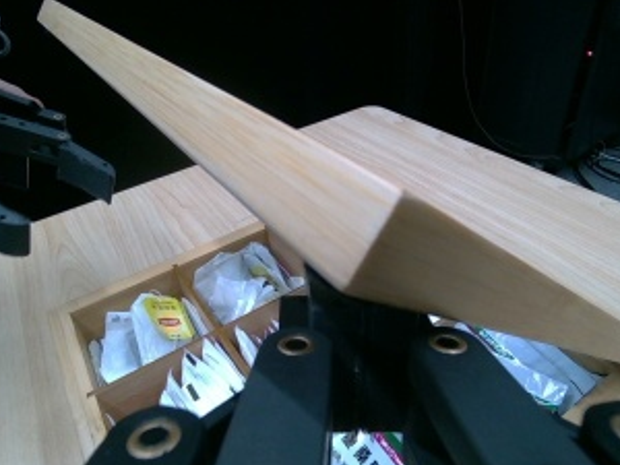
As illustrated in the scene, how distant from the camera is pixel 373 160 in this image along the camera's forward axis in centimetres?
54.1

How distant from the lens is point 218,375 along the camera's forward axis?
21.9cm

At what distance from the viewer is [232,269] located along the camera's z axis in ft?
0.97

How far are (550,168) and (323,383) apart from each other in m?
1.83

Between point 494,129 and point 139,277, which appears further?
point 494,129

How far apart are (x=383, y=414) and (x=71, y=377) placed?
0.21 metres

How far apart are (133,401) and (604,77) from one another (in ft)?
5.82

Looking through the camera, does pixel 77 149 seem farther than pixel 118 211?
No

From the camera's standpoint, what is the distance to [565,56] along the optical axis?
142.3cm

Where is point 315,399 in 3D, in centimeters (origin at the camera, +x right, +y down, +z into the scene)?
(0.1, 2.2, 5.8)

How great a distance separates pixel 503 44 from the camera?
1493 mm

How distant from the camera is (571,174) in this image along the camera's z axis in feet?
5.63

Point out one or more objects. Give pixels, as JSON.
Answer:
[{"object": "lid", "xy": [282, 176]}]

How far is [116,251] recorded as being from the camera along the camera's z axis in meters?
0.44

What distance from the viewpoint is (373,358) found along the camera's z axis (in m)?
0.08

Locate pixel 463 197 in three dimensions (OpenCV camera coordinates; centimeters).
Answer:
(15.8, -3.6, 46.3)

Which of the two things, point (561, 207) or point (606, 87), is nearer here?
point (561, 207)
